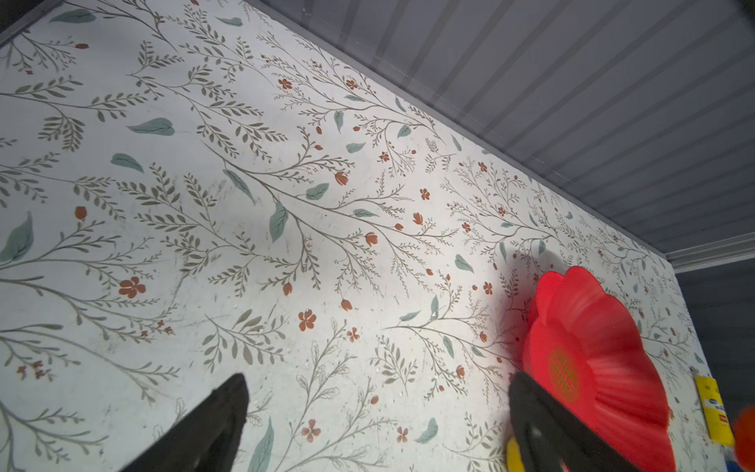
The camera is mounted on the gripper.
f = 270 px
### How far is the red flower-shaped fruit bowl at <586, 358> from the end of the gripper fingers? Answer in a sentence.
Measured from the fingertips, the red flower-shaped fruit bowl at <586, 358> is 432mm away.

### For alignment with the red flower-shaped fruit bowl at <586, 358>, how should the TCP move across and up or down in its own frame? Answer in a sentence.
Aligning the claw with the red flower-shaped fruit bowl at <586, 358> in the gripper frame takes 304mm right and 231mm down.

